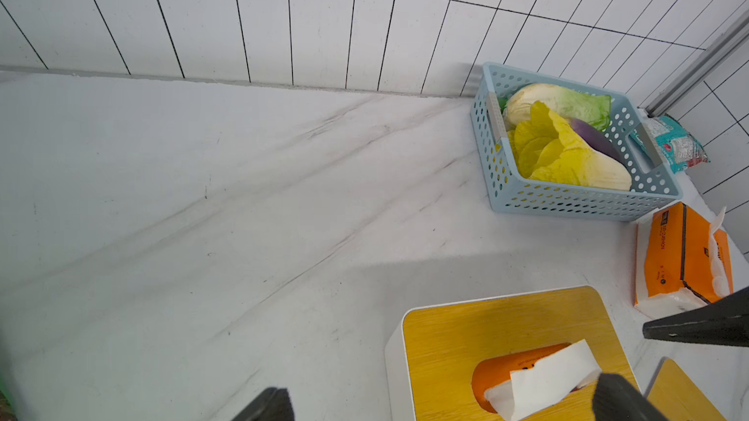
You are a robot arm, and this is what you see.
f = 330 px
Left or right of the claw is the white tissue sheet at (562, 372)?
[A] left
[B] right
B
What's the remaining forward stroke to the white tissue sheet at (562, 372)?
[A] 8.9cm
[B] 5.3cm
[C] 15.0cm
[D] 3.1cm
A
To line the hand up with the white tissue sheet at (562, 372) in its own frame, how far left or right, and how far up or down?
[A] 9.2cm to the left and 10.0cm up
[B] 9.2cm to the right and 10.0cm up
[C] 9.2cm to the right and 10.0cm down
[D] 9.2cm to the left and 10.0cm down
C
